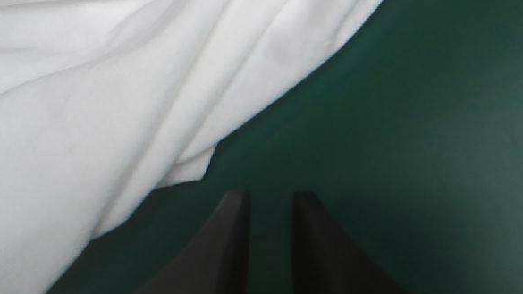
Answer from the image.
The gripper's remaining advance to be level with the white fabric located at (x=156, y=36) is 6 centimetres.
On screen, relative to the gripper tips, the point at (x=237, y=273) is lower.
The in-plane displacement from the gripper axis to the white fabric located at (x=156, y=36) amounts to 4 centimetres to the left and 4 centimetres up.
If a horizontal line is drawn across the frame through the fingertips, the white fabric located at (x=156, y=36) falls above it.
